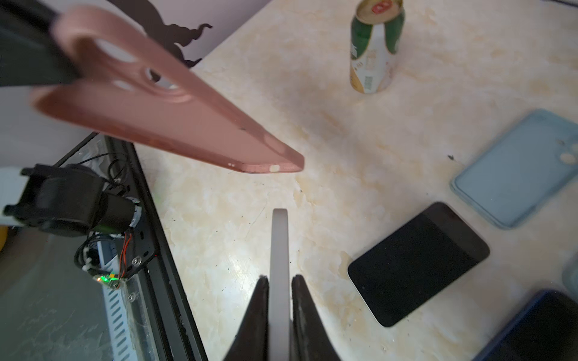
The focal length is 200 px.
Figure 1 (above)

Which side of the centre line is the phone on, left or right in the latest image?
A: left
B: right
B
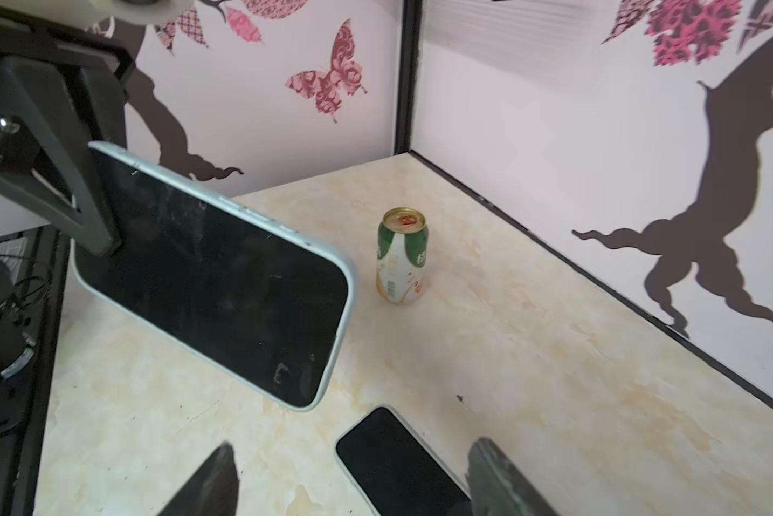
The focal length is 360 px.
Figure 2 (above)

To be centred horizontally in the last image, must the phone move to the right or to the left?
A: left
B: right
B
